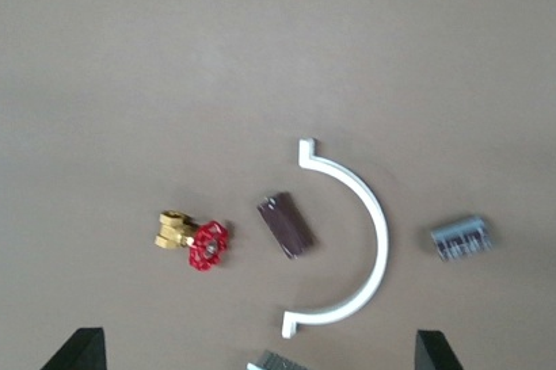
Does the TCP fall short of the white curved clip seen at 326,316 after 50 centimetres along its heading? No
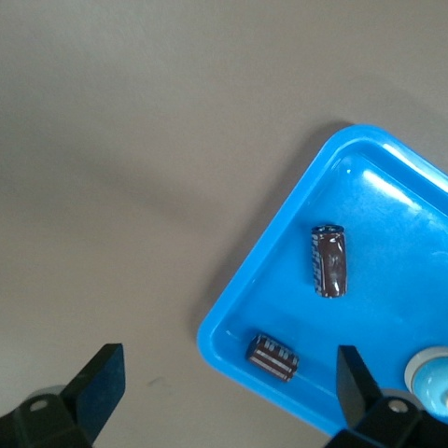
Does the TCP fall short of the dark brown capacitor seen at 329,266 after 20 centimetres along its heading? No
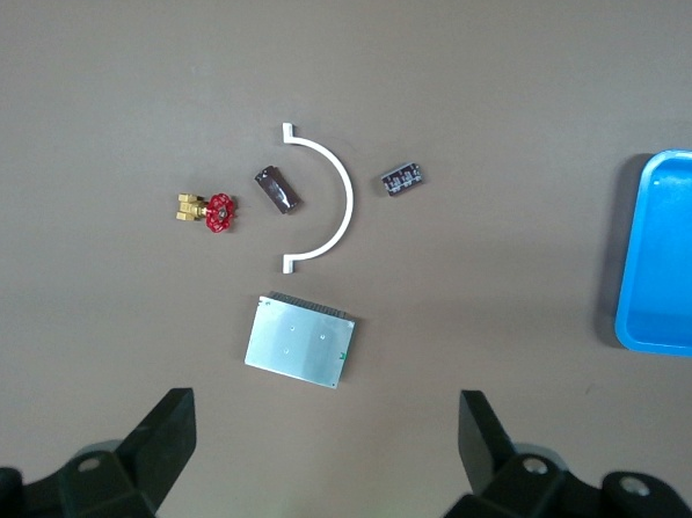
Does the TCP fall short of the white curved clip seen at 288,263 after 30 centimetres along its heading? Yes
